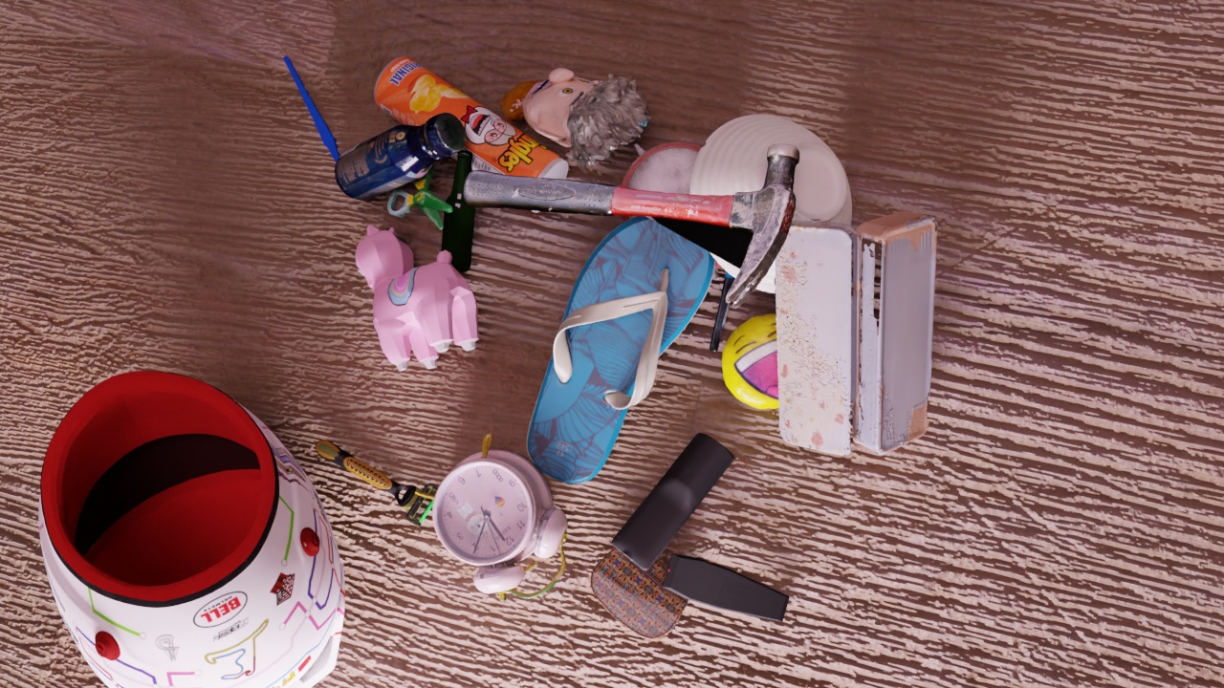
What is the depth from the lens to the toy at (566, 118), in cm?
88.5
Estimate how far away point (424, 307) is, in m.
0.86
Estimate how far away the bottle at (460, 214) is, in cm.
89.8
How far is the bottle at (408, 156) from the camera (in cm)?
89.6
